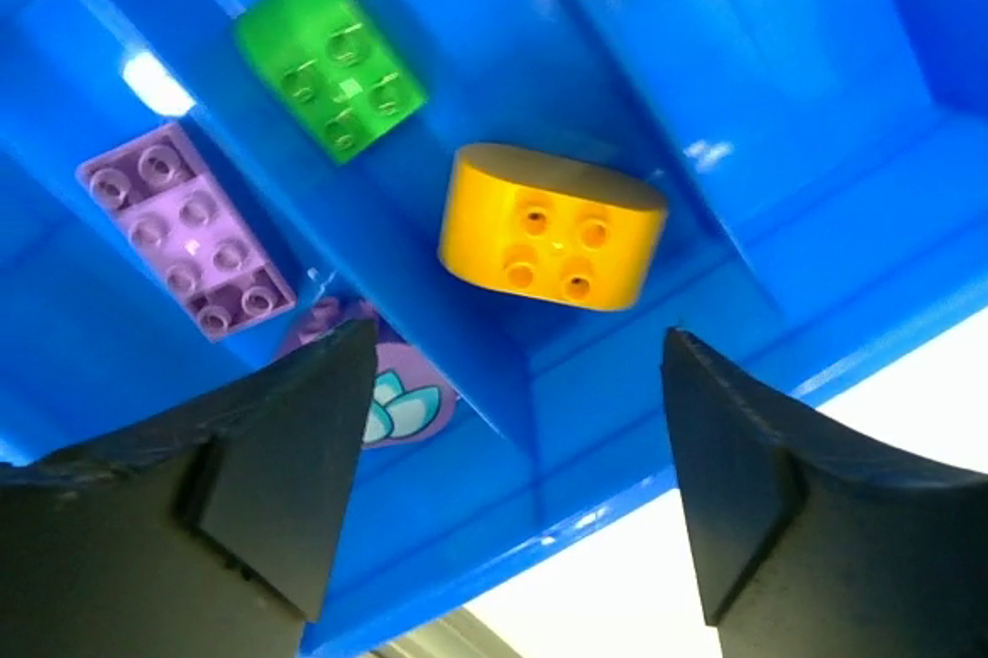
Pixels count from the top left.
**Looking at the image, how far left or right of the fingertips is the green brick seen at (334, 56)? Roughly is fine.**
Left by 48 mm.

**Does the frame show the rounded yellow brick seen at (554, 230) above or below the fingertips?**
Above.

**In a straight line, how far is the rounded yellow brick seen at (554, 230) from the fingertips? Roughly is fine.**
~39 mm.

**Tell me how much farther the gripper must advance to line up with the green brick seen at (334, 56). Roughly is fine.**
~69 mm.

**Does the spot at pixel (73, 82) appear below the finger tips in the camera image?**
No.

